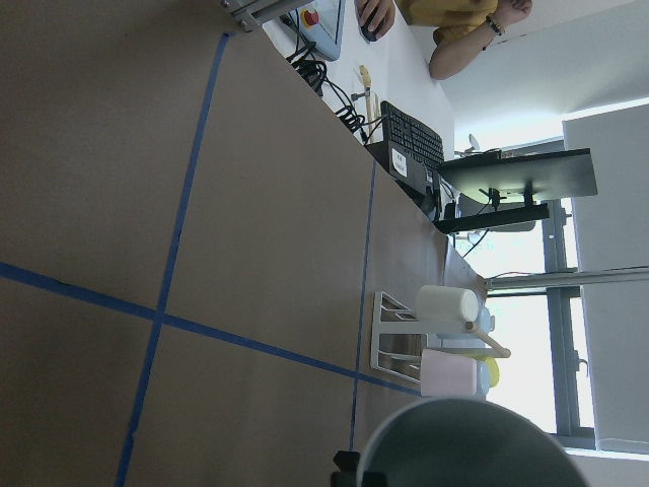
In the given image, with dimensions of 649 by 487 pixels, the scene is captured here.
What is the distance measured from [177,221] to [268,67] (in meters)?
0.274

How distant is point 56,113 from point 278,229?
29.4cm

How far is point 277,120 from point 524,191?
0.851 m

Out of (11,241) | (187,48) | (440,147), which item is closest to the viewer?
(11,241)

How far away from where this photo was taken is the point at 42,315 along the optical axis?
353 millimetres

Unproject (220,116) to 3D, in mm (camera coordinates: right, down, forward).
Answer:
(-120, -149, 542)

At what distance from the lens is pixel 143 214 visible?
439 mm

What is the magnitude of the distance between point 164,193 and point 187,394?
0.198 m

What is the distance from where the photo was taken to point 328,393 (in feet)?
2.208

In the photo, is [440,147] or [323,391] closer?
[323,391]

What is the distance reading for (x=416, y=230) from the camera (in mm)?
1039

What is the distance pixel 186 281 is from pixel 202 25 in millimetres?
289

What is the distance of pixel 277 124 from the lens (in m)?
0.633

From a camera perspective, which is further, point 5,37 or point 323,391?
point 323,391

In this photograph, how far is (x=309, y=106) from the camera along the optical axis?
0.708 meters

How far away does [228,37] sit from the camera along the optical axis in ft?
1.855

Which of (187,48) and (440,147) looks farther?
(440,147)

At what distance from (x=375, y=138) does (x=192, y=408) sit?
84.3 cm

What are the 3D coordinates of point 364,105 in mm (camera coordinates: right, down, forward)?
(93, -334, 1115)

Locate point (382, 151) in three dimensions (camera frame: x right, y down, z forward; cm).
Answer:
(12.9, -21.2, 105.8)

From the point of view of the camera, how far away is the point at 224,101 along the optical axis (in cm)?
54.9

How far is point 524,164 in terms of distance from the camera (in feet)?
3.469

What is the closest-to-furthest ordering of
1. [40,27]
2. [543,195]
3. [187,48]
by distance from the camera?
[40,27]
[187,48]
[543,195]
